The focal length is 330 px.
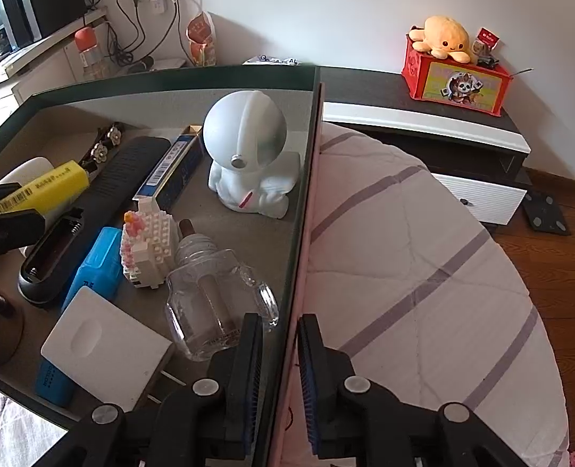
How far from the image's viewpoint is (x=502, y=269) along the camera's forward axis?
0.549 ft

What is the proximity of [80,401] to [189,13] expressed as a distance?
3.998ft

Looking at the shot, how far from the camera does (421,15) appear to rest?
33.90 inches

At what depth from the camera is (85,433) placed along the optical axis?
5.3cm

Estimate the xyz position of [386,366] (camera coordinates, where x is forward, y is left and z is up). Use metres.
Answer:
(0.137, -0.046, -0.061)

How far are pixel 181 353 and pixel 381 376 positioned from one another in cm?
9.2

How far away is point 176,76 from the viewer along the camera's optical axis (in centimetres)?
22.3

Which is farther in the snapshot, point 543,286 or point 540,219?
point 540,219

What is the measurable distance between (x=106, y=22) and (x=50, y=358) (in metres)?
1.342

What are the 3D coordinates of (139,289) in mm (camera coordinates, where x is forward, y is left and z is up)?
(160, 78, -30)

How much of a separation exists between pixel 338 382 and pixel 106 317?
99 mm

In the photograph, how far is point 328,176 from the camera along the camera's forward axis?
0.705 ft

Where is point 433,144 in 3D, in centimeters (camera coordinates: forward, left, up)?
(90.5, -44.6, 27.1)

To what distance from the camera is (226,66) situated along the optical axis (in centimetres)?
21.6

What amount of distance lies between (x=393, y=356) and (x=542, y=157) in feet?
5.253

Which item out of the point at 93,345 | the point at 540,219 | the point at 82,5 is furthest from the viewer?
the point at 540,219

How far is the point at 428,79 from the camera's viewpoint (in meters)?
0.851

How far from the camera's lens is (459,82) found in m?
0.831

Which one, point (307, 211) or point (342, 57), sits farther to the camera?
point (342, 57)

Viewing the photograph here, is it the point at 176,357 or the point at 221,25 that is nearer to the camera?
the point at 176,357

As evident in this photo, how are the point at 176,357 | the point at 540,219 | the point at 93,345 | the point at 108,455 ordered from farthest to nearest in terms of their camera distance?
the point at 540,219, the point at 176,357, the point at 93,345, the point at 108,455

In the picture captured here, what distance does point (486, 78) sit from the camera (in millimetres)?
796

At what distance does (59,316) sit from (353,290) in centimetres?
16.5
